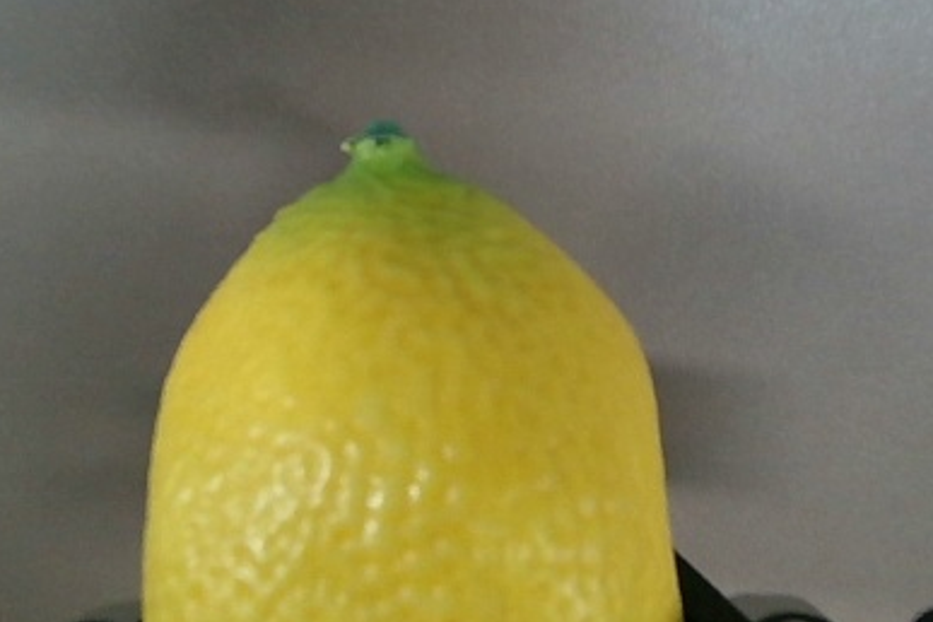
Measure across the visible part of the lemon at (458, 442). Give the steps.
Real span ~ 5.2 cm
Edge pixels: (155, 442), (659, 442)
Apparent span = 659 - 155 = 504 px
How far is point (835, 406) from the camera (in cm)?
19.1
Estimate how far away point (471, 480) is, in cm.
8.1
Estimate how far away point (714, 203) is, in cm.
18.2
